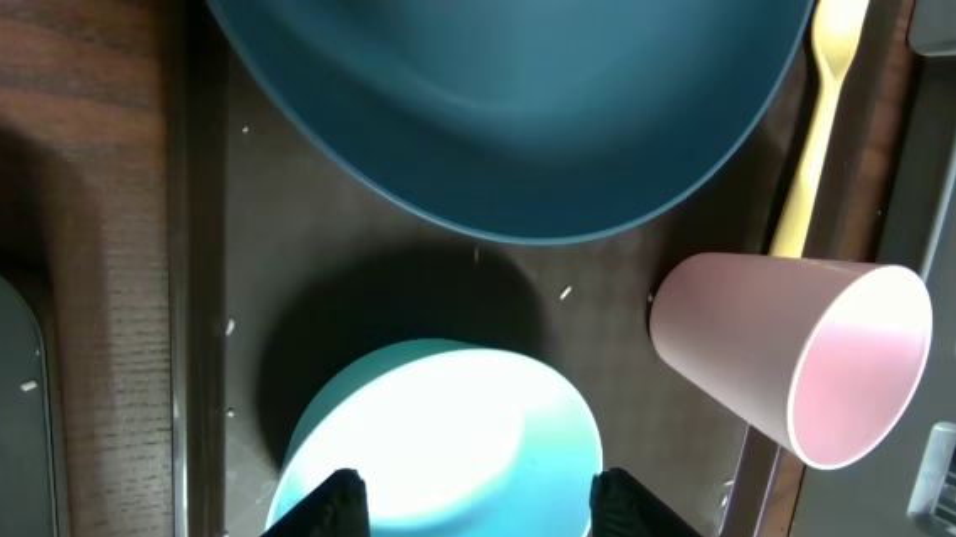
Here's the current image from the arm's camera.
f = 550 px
hmm, the pinkish cup at column 795, row 335... left of my hand or right? Tell me briefly.
Going by the photo, right.
How far is it, along the gripper's heading, from the fingertips to the pinkish cup at column 795, row 335? Tell me briefly.
86 millimeters.
